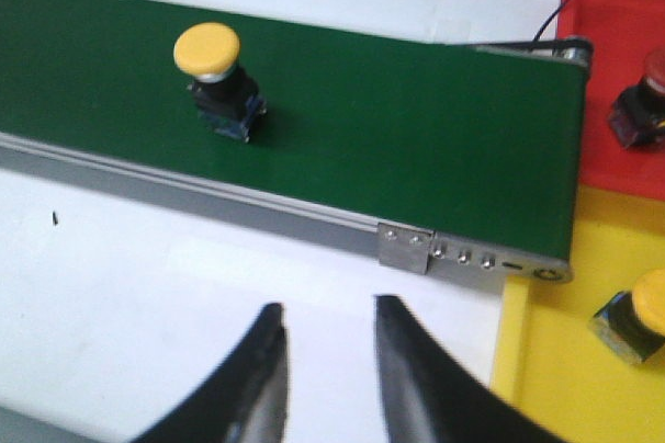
Comparing the red button located at [650, 95] with the yellow tray located at [560, 402], which one lies farther from the fingertips of the gripper?
The red button.

Is the end effector's horizontal position to the left of the yellow button located at [641, 321]? Reply YES or NO.
YES.

In the picture, does the path from the yellow tray located at [560, 402] to the yellow button located at [641, 321] go down or up?
Up.

